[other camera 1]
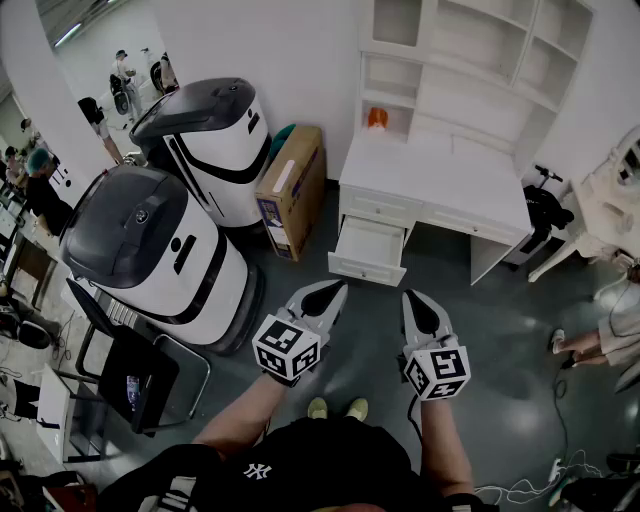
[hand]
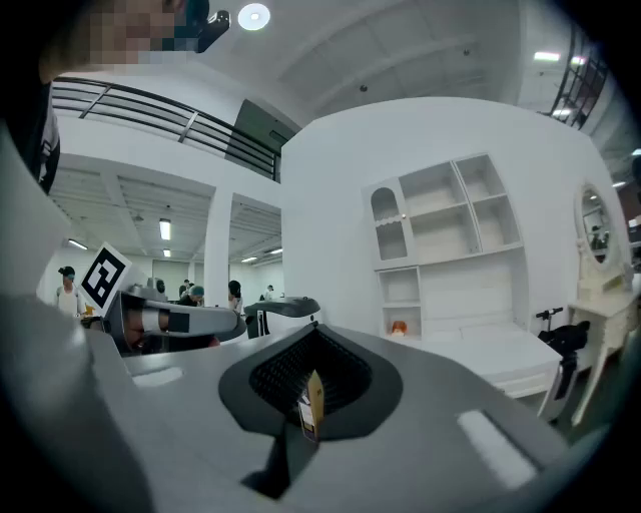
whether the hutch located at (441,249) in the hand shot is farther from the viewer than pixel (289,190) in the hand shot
no
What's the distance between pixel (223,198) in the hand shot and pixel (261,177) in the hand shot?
69 cm
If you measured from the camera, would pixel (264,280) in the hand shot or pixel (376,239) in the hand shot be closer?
pixel (376,239) in the hand shot
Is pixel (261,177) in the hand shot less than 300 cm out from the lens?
yes
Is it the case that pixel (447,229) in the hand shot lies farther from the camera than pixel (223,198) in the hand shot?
no
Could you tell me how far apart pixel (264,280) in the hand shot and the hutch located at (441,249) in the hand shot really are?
590 cm
